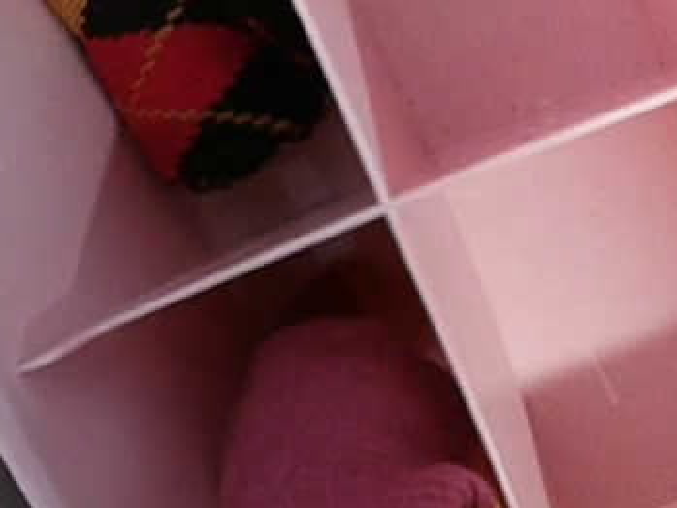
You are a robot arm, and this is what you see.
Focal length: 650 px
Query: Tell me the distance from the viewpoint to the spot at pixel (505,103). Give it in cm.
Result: Approximately 13.7 centimetres.
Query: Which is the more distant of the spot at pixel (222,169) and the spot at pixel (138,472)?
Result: The spot at pixel (222,169).
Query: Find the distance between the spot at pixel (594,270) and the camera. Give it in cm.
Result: Approximately 14.0 centimetres.
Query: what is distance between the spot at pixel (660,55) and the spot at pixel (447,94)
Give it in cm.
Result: Approximately 4.8 centimetres.
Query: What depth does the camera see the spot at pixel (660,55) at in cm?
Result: Approximately 12.6 centimetres.
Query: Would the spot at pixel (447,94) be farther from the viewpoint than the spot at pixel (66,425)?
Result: Yes.
